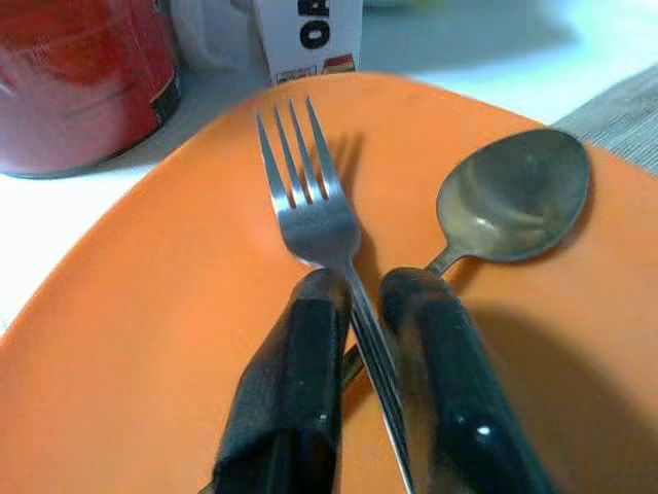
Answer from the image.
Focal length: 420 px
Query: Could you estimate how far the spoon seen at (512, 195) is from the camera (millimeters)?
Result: about 132 millimeters
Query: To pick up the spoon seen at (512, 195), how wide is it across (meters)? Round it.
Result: about 0.05 meters
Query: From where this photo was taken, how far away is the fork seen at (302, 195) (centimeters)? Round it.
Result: about 15 centimeters
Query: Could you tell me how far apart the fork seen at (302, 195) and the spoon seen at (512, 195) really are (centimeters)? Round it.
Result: about 7 centimeters
